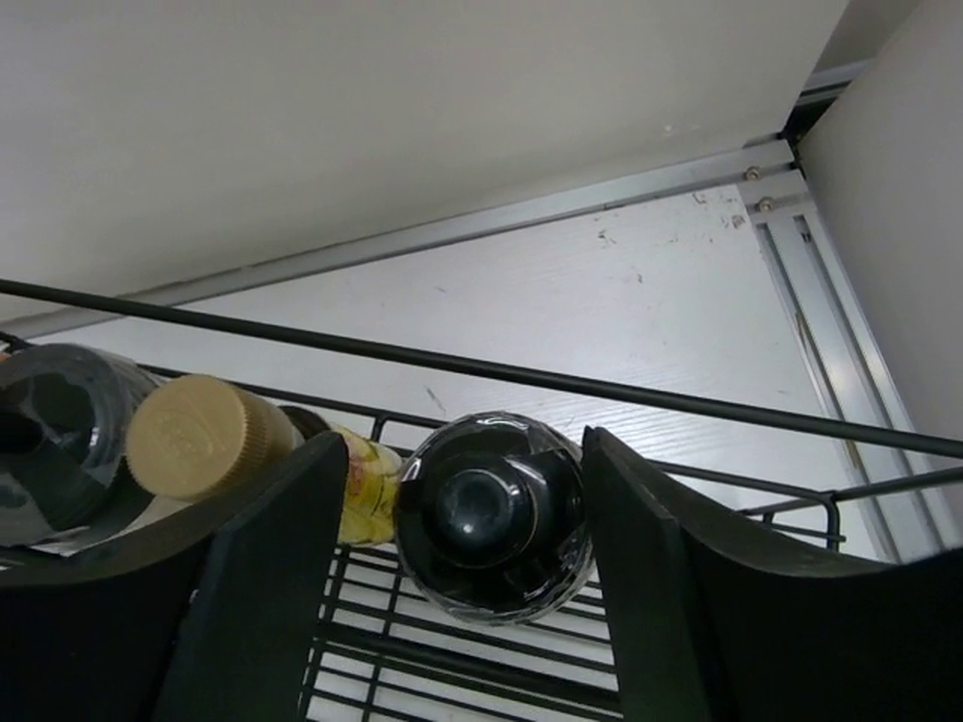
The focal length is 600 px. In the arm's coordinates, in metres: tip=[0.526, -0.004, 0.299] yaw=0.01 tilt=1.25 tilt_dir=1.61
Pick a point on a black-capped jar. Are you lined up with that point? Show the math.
Black-capped jar: at (492, 542)
Where the gripper would land if it went straight down: (469, 452)
Offset right in the image ≈ 0.008 m
Offset up in the image ≈ -0.025 m
Image right, in the arm's axes = (cos(yaw), sin(yaw)) = (cos(0.01), sin(0.01)) = (1.000, 0.010)
Image up, in the arm's axes = (-sin(yaw), cos(yaw)) = (-0.010, 1.000)
Move = offset right · image right + offset up · image up = 0.008 · (1.000, 0.010) + (-0.025) · (-0.010, 1.000) = (0.008, -0.025) m
Goal = tip + move = (0.526, -0.004) + (0.008, -0.025) = (0.534, -0.029) m
Distance to move = √(0.008² + (-0.025)²) = 0.026 m
Lined up (within 0.02 m)? 0.026 ≥ 0.02, so no
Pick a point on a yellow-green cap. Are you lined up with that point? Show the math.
Yellow-green cap: at (202, 435)
Where the gripper would land if it went straight down: (469, 452)
Offset right in the image ≈ -0.053 m
Offset up in the image ≈ -0.004 m
Image right, in the arm's axes = (cos(yaw), sin(yaw)) = (cos(0.01), sin(0.01)) = (1.000, 0.010)
Image up, in the arm's axes = (-sin(yaw), cos(yaw)) = (-0.010, 1.000)
Move = offset right · image right + offset up · image up = -0.053 · (1.000, 0.010) + (-0.004) · (-0.010, 1.000) = (-0.053, -0.005) m
Goal = tip + move = (0.526, -0.004) + (-0.053, -0.005) = (0.473, -0.009) m
Distance to move = √((-0.053)² + (-0.005)²) = 0.053 m
Lined up (within 0.02 m)? 0.053 ≥ 0.02, so no
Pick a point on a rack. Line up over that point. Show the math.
Rack: at (429, 650)
Where the gripper would land if it went straight down: (469, 452)
Offset right in the image ≈ -0.012 m
Offset up in the image ≈ -0.050 m
Image right, in the arm's axes = (cos(yaw), sin(yaw)) = (cos(0.01), sin(0.01)) = (1.000, 0.010)
Image up, in the arm's axes = (-sin(yaw), cos(yaw)) = (-0.010, 1.000)
Move = offset right · image right + offset up · image up = -0.012 · (1.000, 0.010) + (-0.050) · (-0.010, 1.000) = (-0.011, -0.050) m
Goal = tip + move = (0.526, -0.004) + (-0.011, -0.050) = (0.515, -0.054) m
Distance to move = √((-0.011)² + (-0.050)²) = 0.051 m
Lined up before moving (within 0.02 m)? 0.051 ≥ 0.02, so no
